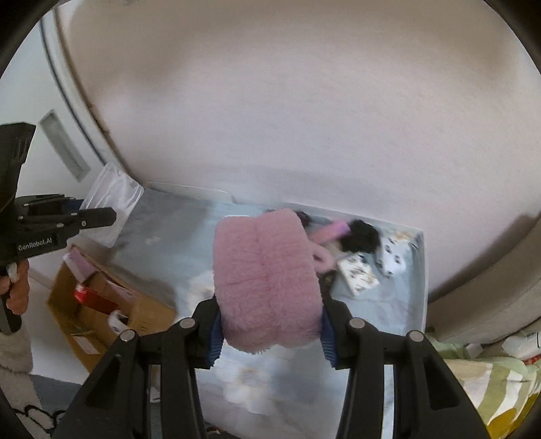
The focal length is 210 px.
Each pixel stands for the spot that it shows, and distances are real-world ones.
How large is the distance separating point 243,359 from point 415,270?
0.301m

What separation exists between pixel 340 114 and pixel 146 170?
0.452m

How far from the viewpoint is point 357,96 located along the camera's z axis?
0.165m

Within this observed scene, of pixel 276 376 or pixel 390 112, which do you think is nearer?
pixel 390 112

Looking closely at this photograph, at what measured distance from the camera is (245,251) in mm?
106

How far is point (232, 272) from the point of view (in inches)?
3.92

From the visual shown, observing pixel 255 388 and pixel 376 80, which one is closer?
pixel 376 80

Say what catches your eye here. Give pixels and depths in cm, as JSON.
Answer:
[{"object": "patterned card", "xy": [358, 279], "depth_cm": 28.7}, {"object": "fluffy pink pouch", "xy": [267, 280], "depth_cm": 9.8}, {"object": "open cardboard box", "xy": [101, 311], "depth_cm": 29.0}]

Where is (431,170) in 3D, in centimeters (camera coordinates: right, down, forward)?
(20.0, -7.2, 19.4)

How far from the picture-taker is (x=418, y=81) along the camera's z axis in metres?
0.119

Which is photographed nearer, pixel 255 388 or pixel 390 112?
pixel 390 112

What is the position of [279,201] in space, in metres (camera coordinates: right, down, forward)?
(0.016, -0.048, 0.376)

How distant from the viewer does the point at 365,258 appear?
1.006ft

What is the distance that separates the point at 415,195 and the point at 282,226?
0.236m

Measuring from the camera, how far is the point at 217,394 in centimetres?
22.5

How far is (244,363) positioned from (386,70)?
1.275 feet

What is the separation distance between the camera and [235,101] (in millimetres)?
233

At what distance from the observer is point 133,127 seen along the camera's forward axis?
0.318m
